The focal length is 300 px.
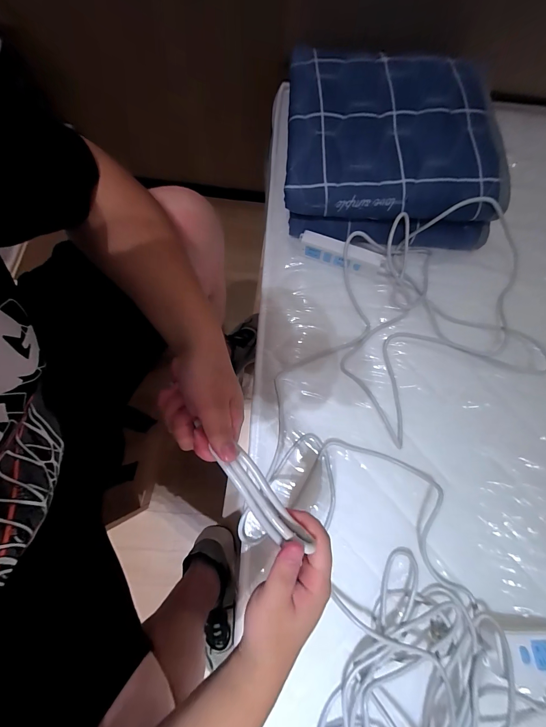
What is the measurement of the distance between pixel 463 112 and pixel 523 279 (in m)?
0.352

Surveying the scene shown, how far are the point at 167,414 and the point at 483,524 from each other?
1.842 ft

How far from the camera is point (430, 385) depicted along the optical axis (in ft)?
1.832

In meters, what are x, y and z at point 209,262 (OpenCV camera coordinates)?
(-0.079, -0.130, 0.384)

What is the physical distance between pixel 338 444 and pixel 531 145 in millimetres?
875

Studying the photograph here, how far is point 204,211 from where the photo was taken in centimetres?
37.6

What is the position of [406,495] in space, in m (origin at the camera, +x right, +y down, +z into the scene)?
(0.238, 0.231, 0.510)

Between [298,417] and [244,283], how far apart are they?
73.4 cm

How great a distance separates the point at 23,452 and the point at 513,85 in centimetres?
113.3

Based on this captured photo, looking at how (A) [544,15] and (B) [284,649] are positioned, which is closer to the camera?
(B) [284,649]

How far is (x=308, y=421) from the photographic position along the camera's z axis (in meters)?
0.556

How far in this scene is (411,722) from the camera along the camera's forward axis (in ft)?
1.435

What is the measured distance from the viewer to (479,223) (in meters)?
0.550

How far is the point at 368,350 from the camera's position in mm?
576

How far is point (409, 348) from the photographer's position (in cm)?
57.0

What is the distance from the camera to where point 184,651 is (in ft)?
1.382

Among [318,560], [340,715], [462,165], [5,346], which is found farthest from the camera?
[462,165]

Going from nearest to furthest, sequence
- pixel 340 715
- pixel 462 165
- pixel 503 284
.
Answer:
1. pixel 340 715
2. pixel 462 165
3. pixel 503 284

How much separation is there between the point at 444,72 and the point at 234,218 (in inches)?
31.13

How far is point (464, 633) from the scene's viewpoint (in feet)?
1.465

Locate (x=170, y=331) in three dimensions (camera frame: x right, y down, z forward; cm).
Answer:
(-10.4, -3.4, 31.5)

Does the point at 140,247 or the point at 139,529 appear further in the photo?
the point at 139,529
